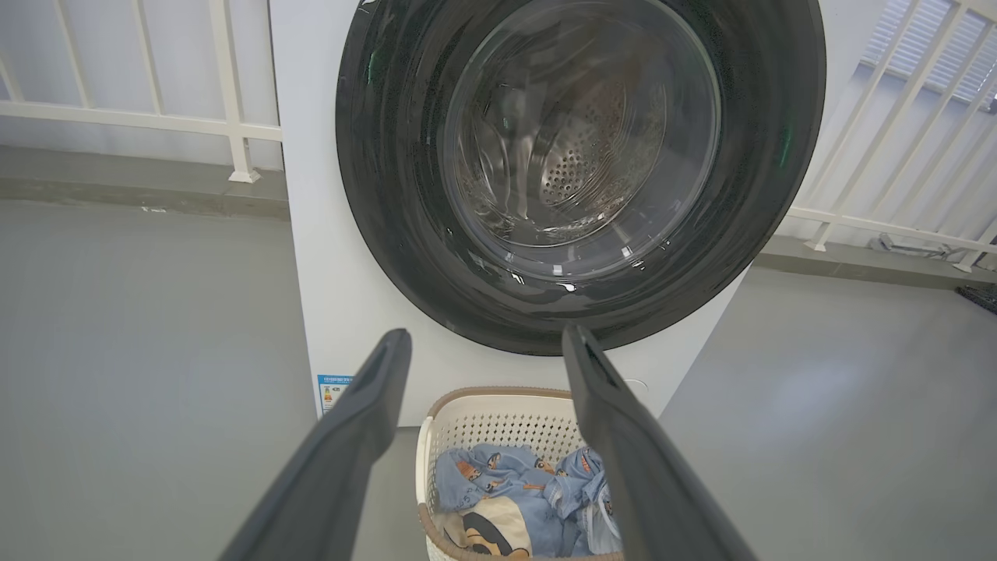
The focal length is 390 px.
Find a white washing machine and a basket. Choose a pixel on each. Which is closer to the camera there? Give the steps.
White washing machine: at (548, 149), depth ≈ 44.8 cm
Basket: at (496, 415), depth ≈ 55.7 cm
Compare the depths: 44.8 < 55.7
Closer: white washing machine
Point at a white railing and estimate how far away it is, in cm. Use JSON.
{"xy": [240, 131], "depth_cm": 107.3}
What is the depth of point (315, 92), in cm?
33.6
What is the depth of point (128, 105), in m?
1.02
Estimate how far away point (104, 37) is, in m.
0.93
